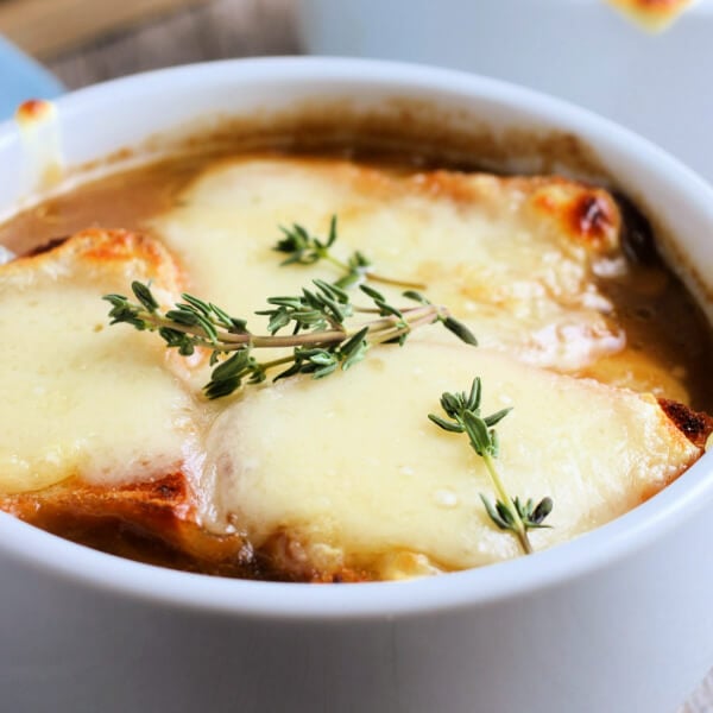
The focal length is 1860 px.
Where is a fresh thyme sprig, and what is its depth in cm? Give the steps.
Pixel: (289, 311)
Opposite edges: (111, 322), (467, 329)
Apparent size = √((467 - 111)² + (329 - 322)²) = 356 px
True size ≈ 5.4 cm
Depth = focal length × true size / apparent size = 1860 × 5.4 / 356 = 28.2 cm
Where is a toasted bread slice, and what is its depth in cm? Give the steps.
Pixel: (428, 474)
Opposite edges: (218, 478), (699, 446)
Apparent size = √((699 - 218)² + (478 - 446)²) = 482 px
True size ≈ 7.0 cm
Depth = focal length × true size / apparent size = 1860 × 7.0 / 482 = 27.0 cm
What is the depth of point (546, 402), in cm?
27.9
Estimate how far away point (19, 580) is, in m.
0.252
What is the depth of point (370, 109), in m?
0.372
